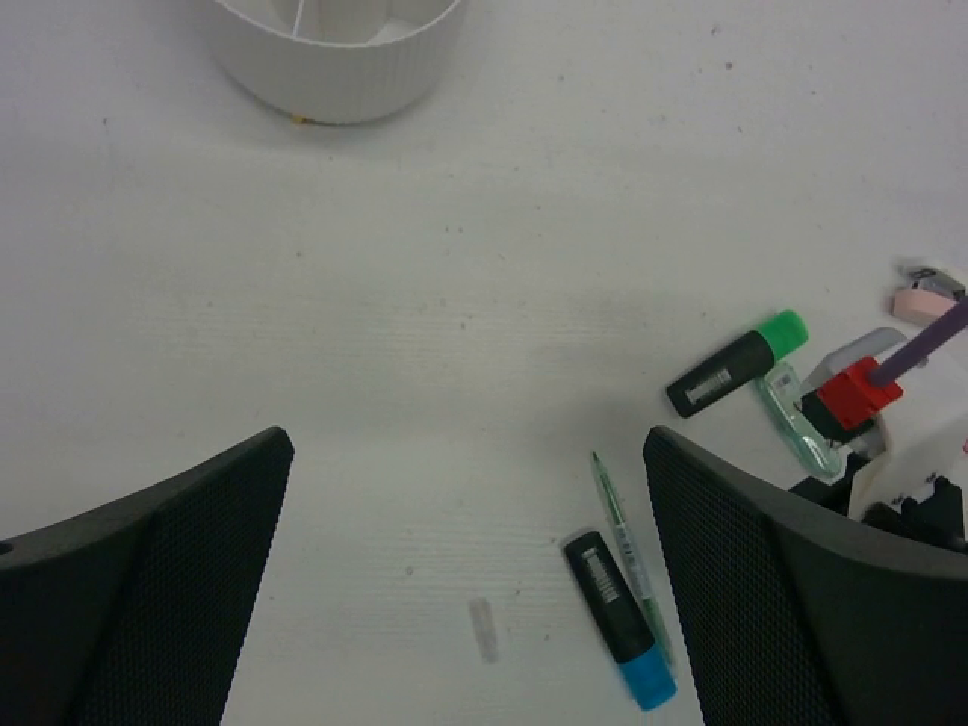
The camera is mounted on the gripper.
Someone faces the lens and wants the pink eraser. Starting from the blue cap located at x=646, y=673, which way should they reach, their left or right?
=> Left
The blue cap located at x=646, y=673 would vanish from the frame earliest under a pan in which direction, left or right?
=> Left
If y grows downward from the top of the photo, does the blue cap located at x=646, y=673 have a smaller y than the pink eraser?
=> No
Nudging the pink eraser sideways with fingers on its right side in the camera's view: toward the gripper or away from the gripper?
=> Toward the gripper
